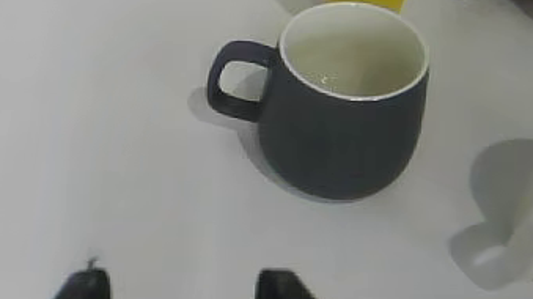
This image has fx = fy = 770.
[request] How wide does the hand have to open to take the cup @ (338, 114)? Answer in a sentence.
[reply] For the cup @ (338, 114), the width is 0.106 meters.
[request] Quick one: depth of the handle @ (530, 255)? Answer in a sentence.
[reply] The camera sees the handle @ (530, 255) at a depth of 0.374 meters.
